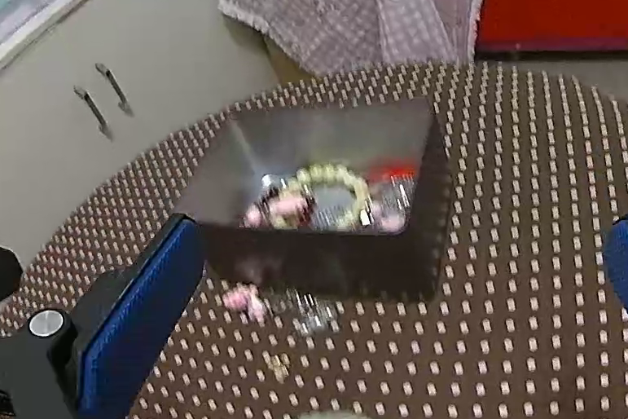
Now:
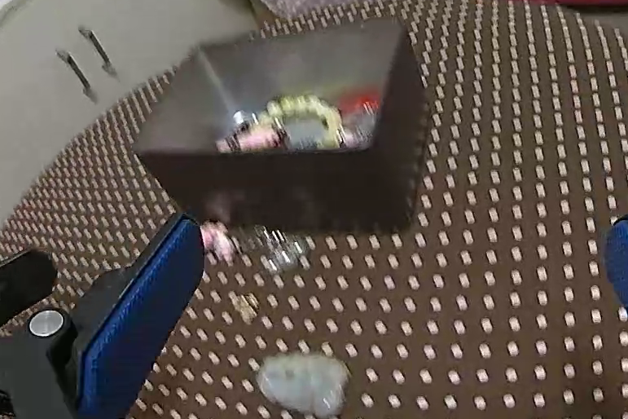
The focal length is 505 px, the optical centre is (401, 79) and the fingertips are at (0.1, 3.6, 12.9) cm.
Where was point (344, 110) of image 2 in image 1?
[371, 180]
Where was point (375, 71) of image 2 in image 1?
[401, 145]
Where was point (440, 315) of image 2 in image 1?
[462, 378]
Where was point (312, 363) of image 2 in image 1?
out of view
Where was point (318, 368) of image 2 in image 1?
out of view
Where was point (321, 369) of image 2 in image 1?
out of view
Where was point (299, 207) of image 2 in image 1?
[328, 273]
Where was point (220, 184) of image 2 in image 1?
[251, 249]
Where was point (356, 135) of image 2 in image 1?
[382, 205]
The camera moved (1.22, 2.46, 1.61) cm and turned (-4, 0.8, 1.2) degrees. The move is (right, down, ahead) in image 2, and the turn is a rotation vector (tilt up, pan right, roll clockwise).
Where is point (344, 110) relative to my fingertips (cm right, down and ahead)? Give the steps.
Same point in image 1: (371, 180)
Lens distortion: small
Without the rotation = (371, 180) rotated by (4, -0.8, -1.2) degrees = (366, 145)
Disparity in y = 145 - 110 = 35 px
Pixels from centre = 145 - 79 = 66 px
Depth = (focal length * move down - pixels from centre * move ahead) / disparity = (505 * 2.46 - 66 * 1.61) / 35 = (1242.3 - 106.26) / 35 = 1136.04 / 35 = 32.5 cm
Right of the camera = (x - centre x) * depth / focal length = (344 - 401) * 32.5 / 505 = -3.7 cm
Down from the camera = (y - centre y) * depth / focal length = (110 - 79) * 32.5 / 505 = 2.0 cm
Offset = (right, down, depth) - fingertips = (-3.7, 2.0, 32.5) - (0.1, 3.6, 12.9) = (-3.8, -1.6, 19.6) cm
Between the fingers? no
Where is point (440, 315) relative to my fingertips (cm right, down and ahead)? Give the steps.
Same point in image 1: (462, 378)
Lens distortion: too large to triangulate
Estimated depth: about 20.9 cm
Right of the camera: about 1.7 cm
Down from the camera: about 10.6 cm
Offset = (right, down, depth) - fingertips = (1.7, 10.6, 20.9) - (0.1, 3.6, 12.9) = (1.6, 7.0, 8.0) cm
Between the fingers? no
